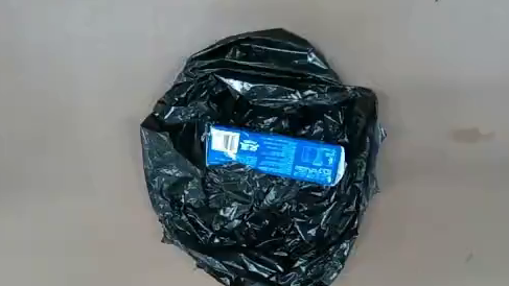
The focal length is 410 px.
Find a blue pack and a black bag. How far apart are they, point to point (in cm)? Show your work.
Blue pack: at (304, 160), depth ~ 53.7 cm
Black bag: at (269, 235), depth ~ 62.7 cm
Gap in the image plane ~ 12.3 cm
Depth gap = 62.7 - 53.7 = 9.0 cm
Total distance = sqrt(gap in the image plane**2 + depth gap**2) = sqrt(12.3**2 + 9.0**2) = 15.2 cm
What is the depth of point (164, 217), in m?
0.602
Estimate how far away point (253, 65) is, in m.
0.521
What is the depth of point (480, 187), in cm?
61.7
